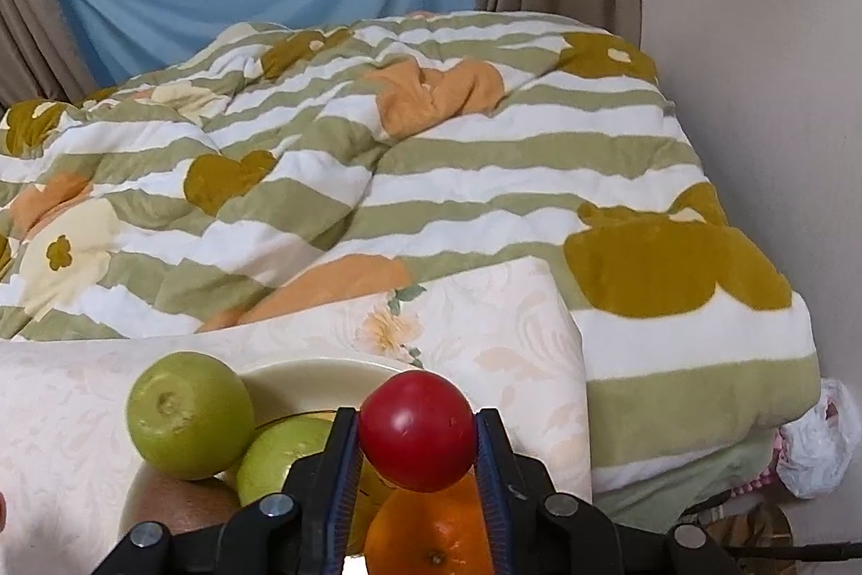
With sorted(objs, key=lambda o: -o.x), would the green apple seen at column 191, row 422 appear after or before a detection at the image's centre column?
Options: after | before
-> after
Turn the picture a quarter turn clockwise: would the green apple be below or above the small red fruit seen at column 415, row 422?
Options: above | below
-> above
